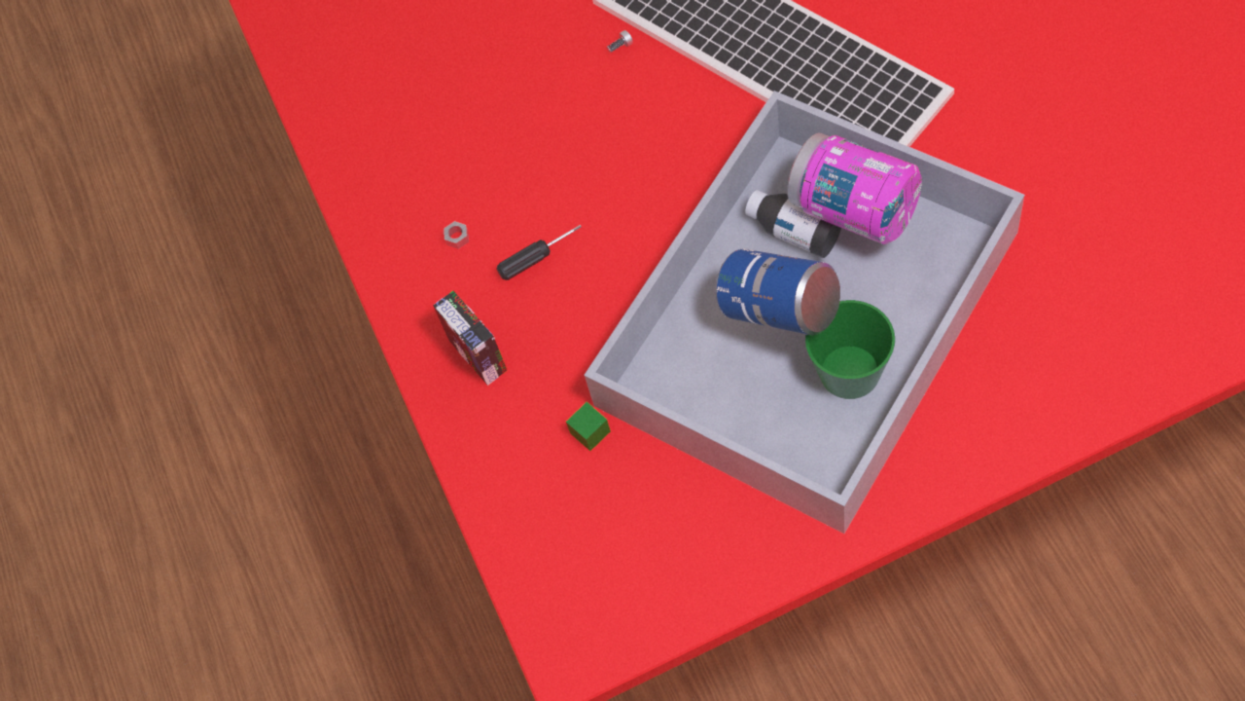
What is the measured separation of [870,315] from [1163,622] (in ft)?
2.986

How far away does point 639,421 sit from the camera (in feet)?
5.554

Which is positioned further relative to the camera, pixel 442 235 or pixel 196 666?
pixel 196 666

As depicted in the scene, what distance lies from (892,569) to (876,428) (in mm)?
752

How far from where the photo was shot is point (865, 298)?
175.2 centimetres

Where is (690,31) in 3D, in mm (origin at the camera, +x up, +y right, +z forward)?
(379, 80, 1929)

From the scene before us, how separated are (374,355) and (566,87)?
0.857m

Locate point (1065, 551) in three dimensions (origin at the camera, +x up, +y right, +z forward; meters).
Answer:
(-0.292, 0.645, 2.361)

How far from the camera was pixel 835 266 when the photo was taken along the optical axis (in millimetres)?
1774

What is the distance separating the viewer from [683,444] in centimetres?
167.8

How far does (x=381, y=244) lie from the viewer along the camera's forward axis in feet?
6.111

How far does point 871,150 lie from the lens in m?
1.695

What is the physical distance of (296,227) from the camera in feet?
9.149

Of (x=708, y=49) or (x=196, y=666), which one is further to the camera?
(x=196, y=666)

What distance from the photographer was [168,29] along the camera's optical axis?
9.940 feet

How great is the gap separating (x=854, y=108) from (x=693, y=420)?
1.383 feet

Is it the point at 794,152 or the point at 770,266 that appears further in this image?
the point at 794,152
